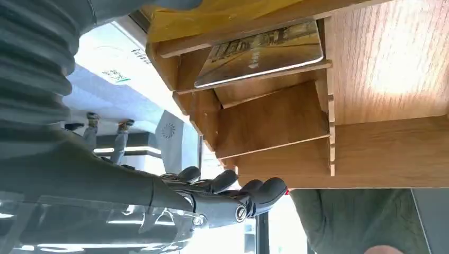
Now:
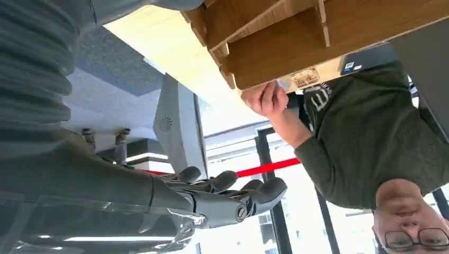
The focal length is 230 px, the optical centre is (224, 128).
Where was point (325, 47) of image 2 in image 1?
[330, 175]
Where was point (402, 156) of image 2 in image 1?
[394, 225]
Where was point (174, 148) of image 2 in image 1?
[172, 157]
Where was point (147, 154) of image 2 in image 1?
[146, 148]
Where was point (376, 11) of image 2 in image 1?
[386, 155]
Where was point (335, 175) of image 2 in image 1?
[325, 226]
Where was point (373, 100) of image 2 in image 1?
hidden
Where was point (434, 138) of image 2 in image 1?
hidden
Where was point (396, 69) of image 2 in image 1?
hidden
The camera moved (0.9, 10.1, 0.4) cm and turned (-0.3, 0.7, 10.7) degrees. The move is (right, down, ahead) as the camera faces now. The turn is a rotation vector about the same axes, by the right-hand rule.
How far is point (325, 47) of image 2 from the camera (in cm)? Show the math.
Same point in image 1: (330, 175)
Lens distortion: small
Corrected for the turn = (330, 175) rotated by (0.3, -0.7, -10.7) degrees = (333, 153)
Disparity in y = 153 - 47 = 106 px
Pixels from centre = 153 - 128 = 25 px
Depth = (focal length · move down - pixels from centre · move ahead) / disparity = (230 · 10.1 - 25 · 0.4) / 106 = (2323 - 10) / 106 = 2313 / 106 = 21.8 cm
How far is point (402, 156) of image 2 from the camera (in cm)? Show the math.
Same point in image 1: (394, 225)
Lens distortion: small
Corrected for the turn = (394, 225) rotated by (0.3, -0.7, -10.7) degrees = (404, 190)
Disparity in y = 190 - 156 = 34 px
Pixels from centre = 190 - 128 = 62 px
Depth = (focal length · move down - pixels from centre · move ahead) / disparity = (230 · 10.1 - 62 · 0.4) / 34 = (2323 - 24.8) / 34 = 2298.2 / 34 = 67.6 cm
